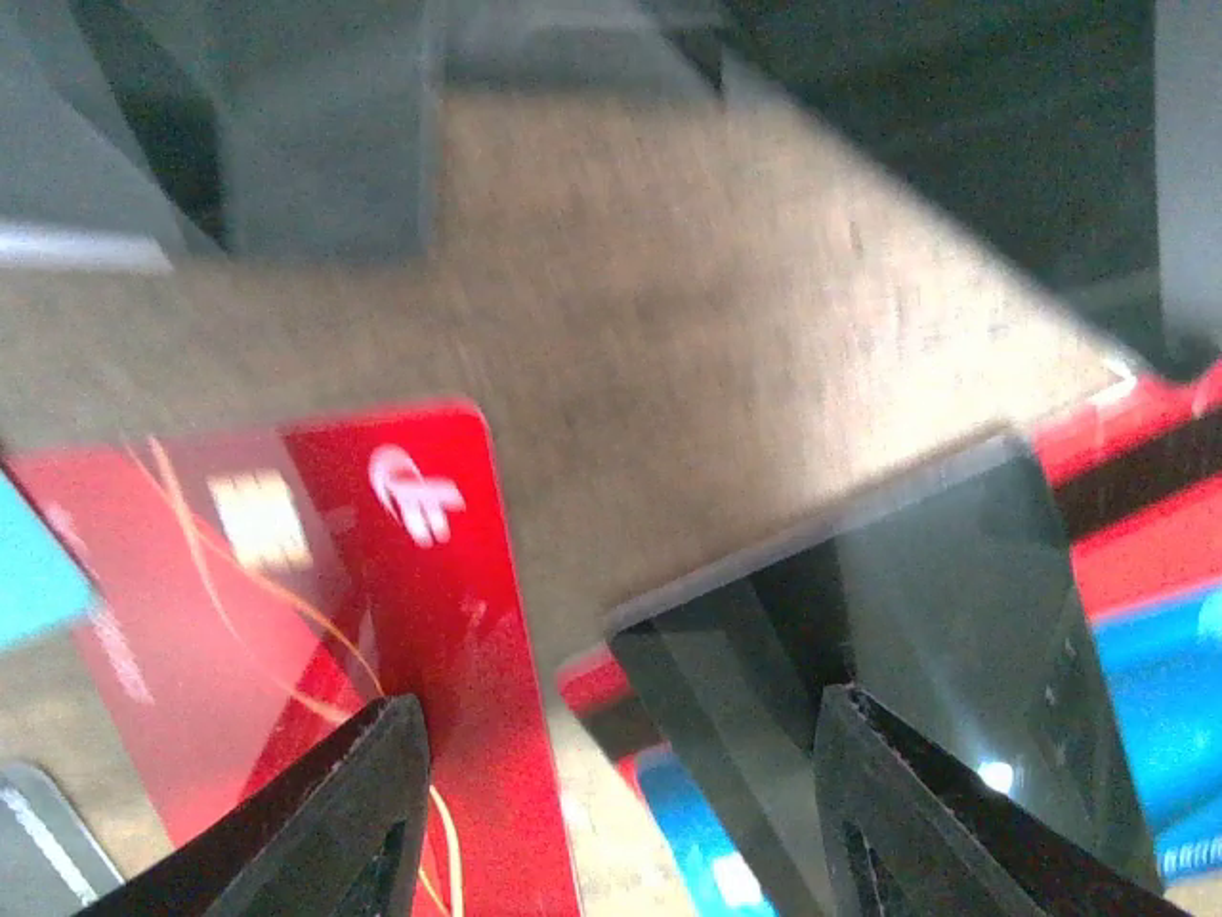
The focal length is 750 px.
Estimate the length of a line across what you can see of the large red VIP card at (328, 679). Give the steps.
Physical span: about 5.4 cm
Endpoints: (116, 722), (526, 641)
Apparent span = sqrt((526 - 116)^2 + (722 - 641)^2) = 418 px
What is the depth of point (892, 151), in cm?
7.1
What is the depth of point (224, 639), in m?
0.090
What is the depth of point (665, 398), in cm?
8.0
